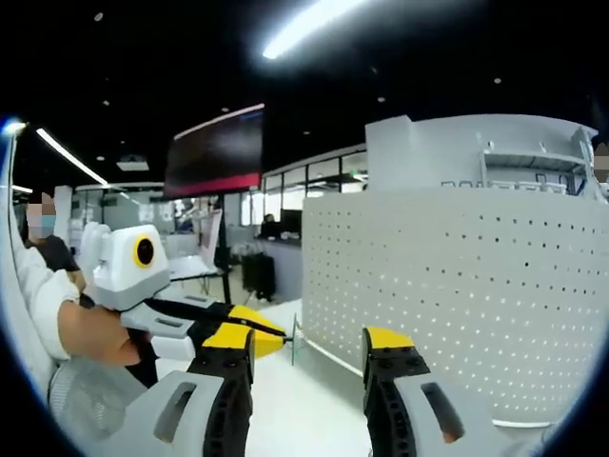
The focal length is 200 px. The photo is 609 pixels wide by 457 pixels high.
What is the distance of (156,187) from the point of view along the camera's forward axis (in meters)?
4.104

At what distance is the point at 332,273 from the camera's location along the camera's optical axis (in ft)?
1.323

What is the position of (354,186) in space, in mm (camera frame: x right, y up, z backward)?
(921, 980, -3841)

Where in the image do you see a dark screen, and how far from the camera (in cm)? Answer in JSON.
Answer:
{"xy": [214, 152], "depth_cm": 70.6}

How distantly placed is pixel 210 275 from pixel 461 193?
2.678 feet

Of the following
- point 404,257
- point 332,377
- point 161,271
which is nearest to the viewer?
point 161,271

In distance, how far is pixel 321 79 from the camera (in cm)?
185.5

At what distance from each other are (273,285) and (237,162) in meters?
2.252

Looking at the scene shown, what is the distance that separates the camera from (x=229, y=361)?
2.81 inches

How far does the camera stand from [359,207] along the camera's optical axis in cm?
34.5

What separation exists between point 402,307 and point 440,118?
2.958 meters

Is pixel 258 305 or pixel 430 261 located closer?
pixel 430 261

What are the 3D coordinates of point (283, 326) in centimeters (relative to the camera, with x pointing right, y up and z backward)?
(-7.5, -27.2, -56.3)

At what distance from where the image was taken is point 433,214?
0.242 metres

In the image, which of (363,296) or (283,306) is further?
(283,306)

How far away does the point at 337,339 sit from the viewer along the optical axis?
15.63 inches

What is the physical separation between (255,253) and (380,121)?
2708 mm

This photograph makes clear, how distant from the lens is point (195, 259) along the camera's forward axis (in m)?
0.909
